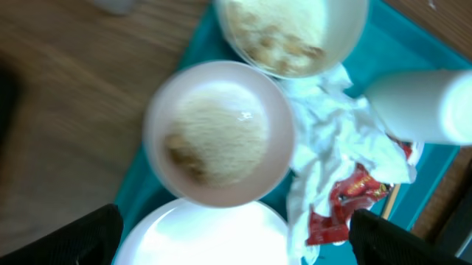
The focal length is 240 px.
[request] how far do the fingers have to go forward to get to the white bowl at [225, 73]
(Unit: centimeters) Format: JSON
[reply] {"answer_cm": 12.5}
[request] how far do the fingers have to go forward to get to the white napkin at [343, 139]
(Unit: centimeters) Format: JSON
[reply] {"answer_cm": 11.6}
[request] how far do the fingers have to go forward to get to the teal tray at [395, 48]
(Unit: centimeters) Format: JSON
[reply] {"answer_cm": 19.4}
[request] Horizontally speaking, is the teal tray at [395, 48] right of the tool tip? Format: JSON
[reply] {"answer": true}
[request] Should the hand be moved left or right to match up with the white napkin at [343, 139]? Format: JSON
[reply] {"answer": "right"}
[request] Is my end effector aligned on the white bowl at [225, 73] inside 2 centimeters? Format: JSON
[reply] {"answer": false}
